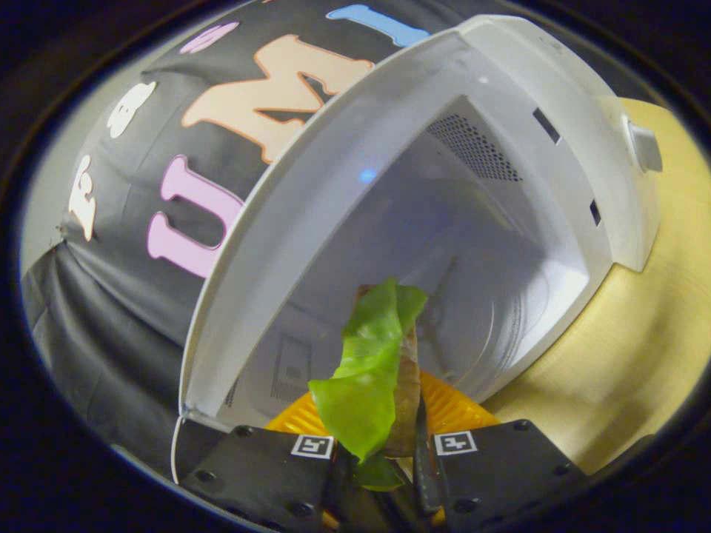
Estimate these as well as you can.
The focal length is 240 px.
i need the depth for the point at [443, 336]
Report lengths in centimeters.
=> 21.9 cm.
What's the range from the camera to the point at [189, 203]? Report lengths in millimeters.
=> 439 mm.
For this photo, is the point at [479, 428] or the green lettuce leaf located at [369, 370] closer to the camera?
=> The point at [479, 428].
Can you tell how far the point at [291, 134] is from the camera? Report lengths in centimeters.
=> 40.4 cm.
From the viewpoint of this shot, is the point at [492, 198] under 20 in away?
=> Yes.
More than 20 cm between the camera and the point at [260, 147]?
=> Yes.
